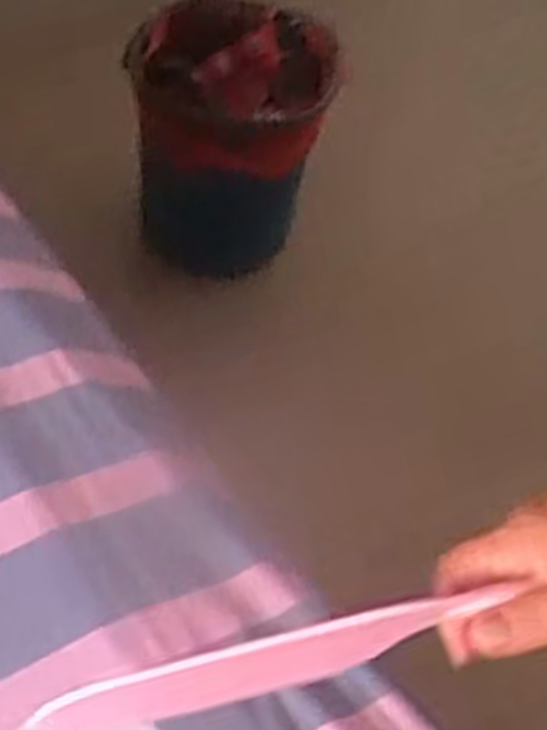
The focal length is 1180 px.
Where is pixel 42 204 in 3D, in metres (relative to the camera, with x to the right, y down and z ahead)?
(-0.454, -0.314, 2.269)

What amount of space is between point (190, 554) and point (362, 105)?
1.362m

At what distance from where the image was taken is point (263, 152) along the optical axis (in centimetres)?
136.2

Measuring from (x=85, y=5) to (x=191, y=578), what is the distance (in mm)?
1609

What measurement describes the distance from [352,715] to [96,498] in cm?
18.8

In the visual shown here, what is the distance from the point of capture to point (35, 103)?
6.987 ft

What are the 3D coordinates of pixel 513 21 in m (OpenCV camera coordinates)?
(0.400, -0.573, 1.960)

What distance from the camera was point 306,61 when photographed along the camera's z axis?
4.715ft

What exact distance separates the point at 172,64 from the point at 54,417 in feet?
2.496

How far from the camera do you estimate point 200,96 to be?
1.368 metres

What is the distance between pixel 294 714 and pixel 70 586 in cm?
14.1

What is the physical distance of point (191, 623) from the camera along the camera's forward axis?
66.1 centimetres

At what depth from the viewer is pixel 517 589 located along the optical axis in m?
0.509

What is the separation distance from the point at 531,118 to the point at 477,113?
3.55 inches

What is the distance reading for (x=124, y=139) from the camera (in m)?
2.270

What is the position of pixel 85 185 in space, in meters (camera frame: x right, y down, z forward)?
(-0.371, -0.355, 2.288)

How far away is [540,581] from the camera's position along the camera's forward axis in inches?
19.98

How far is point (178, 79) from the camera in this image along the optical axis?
1.380m
